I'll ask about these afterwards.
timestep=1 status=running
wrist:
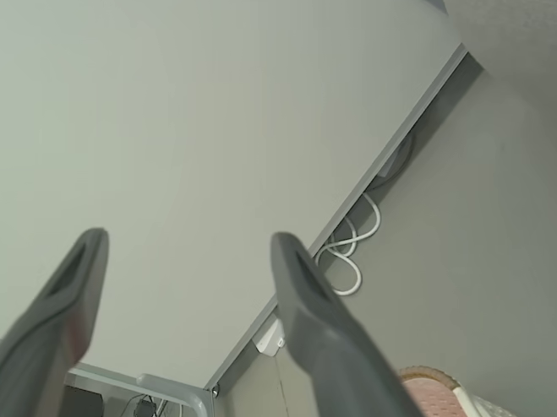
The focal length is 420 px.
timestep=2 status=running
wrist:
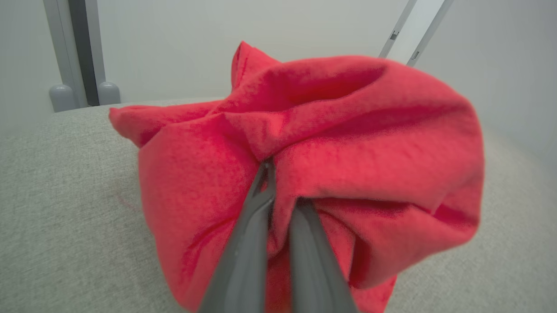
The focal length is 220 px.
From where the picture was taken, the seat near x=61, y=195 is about 15 cm away.
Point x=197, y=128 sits 9 cm from the camera.
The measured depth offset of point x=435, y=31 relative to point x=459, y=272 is 71 cm.
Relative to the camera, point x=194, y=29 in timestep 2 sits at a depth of 49 cm.
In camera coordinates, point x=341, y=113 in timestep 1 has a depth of 74 cm.
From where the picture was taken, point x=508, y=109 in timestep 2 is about 71 cm away.
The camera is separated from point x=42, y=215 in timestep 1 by 69 cm.
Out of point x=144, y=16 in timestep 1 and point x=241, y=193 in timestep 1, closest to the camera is point x=144, y=16 in timestep 1.
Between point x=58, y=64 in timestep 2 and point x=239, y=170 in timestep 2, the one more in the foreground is point x=239, y=170 in timestep 2.
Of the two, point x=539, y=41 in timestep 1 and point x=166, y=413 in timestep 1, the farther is point x=166, y=413 in timestep 1.
